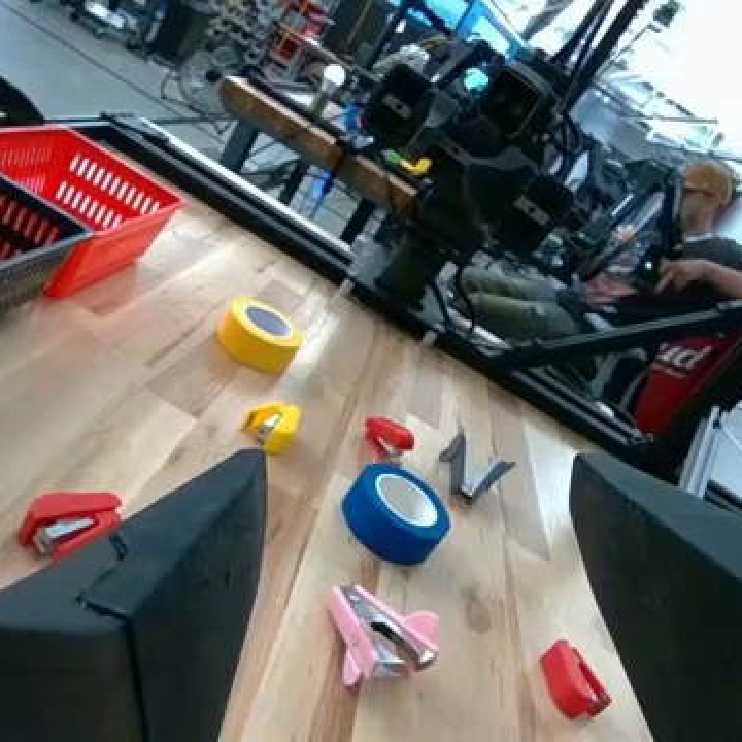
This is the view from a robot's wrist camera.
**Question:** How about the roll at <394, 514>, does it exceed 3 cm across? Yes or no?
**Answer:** yes

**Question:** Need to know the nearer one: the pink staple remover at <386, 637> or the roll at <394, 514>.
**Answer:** Pretty sure it's the pink staple remover.

